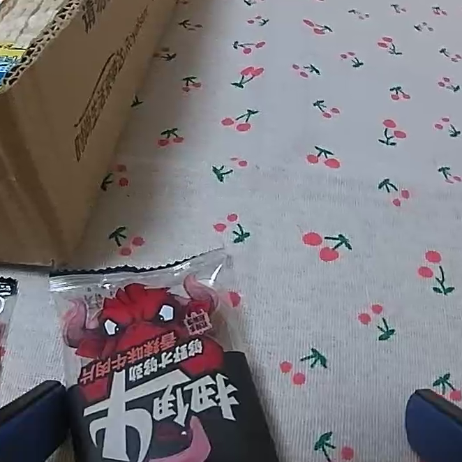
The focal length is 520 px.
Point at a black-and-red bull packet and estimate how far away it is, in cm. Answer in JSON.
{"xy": [170, 433], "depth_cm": 12.6}
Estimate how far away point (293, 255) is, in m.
0.180
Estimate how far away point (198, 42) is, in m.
0.254
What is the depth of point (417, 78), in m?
0.243
